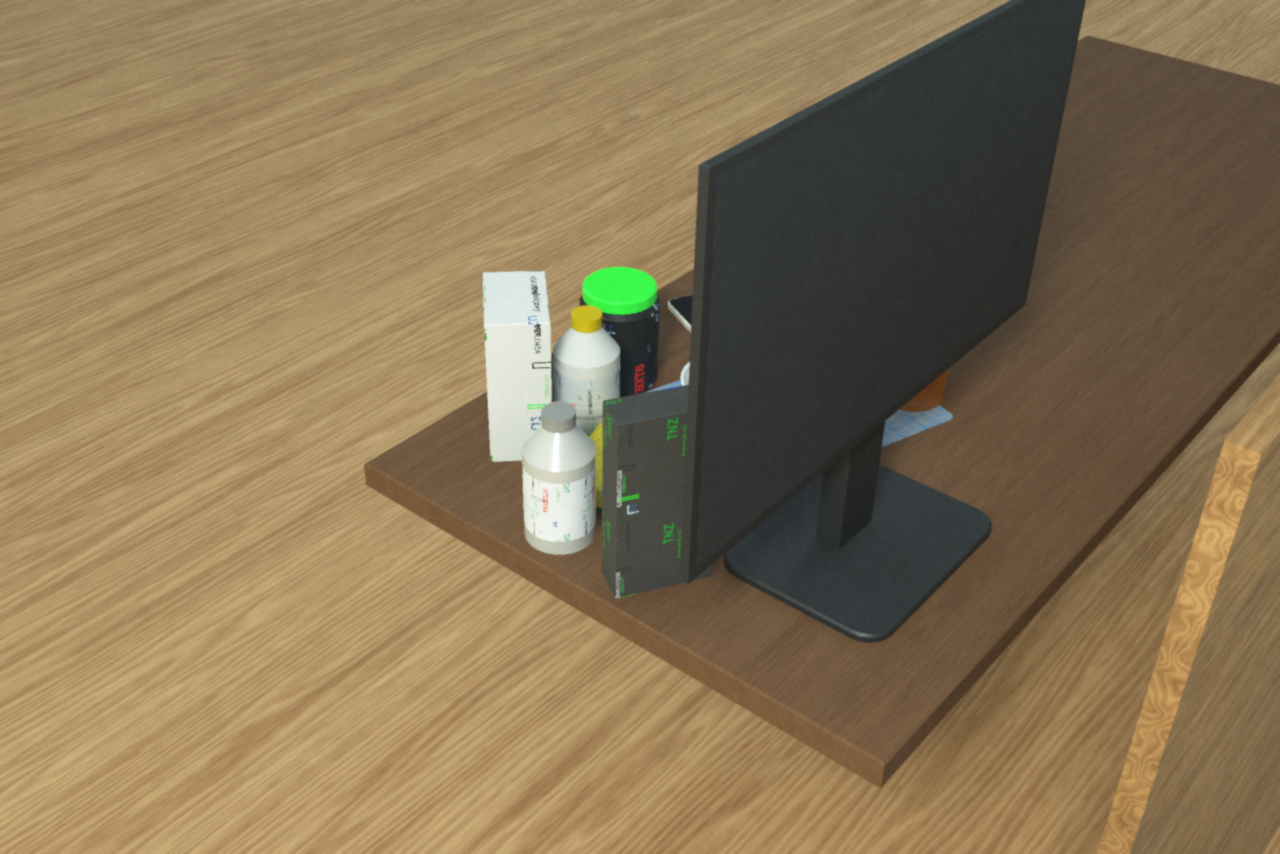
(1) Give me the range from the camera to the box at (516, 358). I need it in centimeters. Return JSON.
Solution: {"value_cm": 135}
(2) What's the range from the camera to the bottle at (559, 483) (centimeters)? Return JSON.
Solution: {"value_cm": 126}
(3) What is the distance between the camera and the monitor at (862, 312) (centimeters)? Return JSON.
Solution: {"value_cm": 112}
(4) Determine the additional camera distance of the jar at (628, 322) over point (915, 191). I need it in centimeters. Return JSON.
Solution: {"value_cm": 34}
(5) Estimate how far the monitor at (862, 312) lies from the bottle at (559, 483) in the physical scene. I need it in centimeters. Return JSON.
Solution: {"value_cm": 31}
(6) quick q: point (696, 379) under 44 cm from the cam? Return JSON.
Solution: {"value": false}
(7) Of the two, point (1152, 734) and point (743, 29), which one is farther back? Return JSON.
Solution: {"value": "point (743, 29)"}
